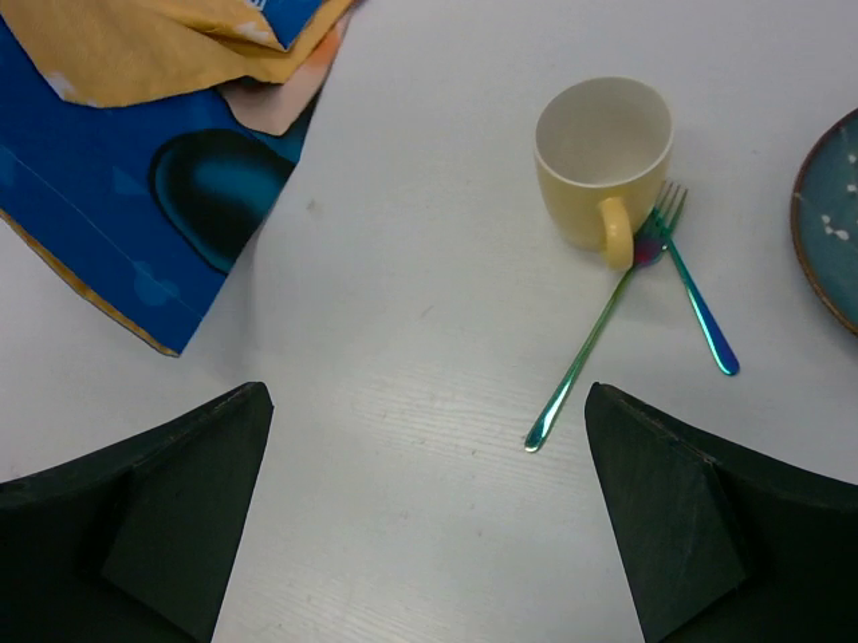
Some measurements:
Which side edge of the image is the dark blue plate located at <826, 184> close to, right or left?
right
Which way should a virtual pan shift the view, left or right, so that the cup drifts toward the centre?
right
